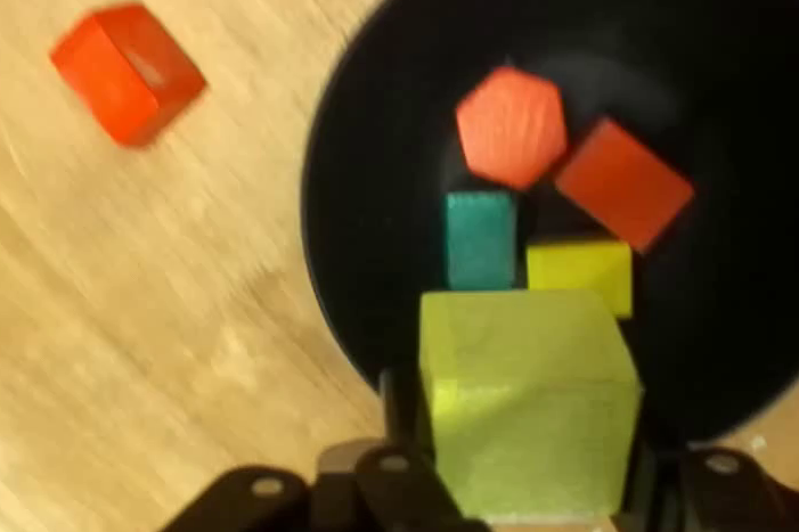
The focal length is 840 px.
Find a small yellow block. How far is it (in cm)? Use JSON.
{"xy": [581, 267], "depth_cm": 29.0}
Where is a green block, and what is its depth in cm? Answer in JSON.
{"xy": [480, 242], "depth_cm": 29.4}
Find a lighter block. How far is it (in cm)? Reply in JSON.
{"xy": [511, 129], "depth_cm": 28.2}
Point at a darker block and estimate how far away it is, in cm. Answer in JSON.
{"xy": [625, 183], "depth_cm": 27.2}
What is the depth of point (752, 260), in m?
0.28
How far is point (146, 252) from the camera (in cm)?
35.5
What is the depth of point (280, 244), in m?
0.34
